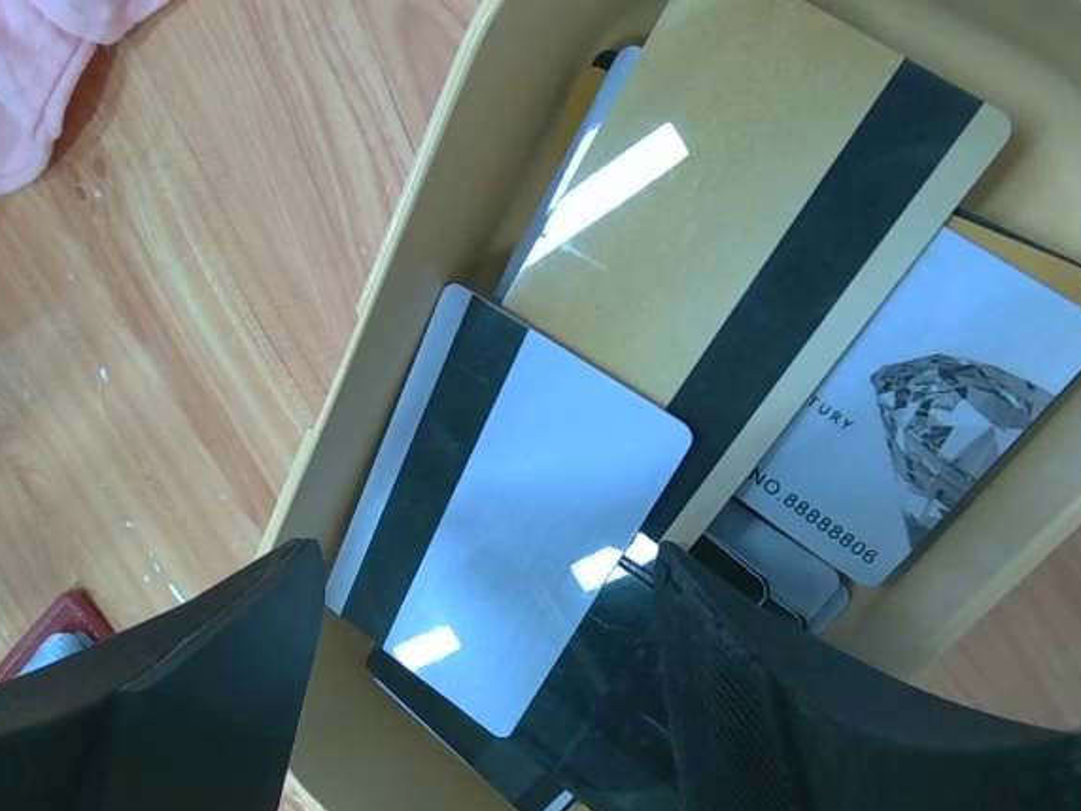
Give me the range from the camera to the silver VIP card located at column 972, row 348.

Looks like 12.2cm.

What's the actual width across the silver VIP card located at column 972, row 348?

Approximately 2.8cm.

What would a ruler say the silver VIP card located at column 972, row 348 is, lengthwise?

Looks like 5.4cm.

